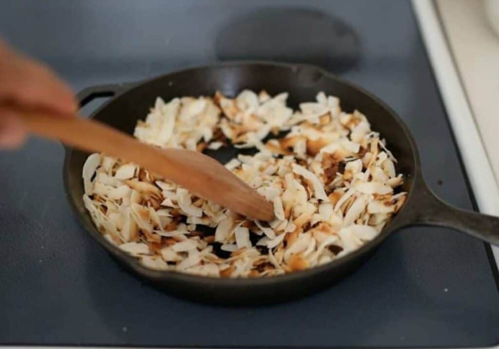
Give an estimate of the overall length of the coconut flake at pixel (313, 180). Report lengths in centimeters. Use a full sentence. The actual length of the coconut flake at pixel (313, 180) is close to 4.0 centimeters.
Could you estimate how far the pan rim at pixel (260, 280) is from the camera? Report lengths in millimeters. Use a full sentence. The range from the camera to the pan rim at pixel (260, 280) is 724 millimeters.
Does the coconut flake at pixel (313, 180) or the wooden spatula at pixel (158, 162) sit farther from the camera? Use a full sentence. Depth comparison of the coconut flake at pixel (313, 180) and the wooden spatula at pixel (158, 162): the farther is the coconut flake.
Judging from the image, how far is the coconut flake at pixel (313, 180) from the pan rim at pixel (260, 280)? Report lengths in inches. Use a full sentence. The direct distance between the coconut flake at pixel (313, 180) and the pan rim at pixel (260, 280) works out to 6.2 inches.
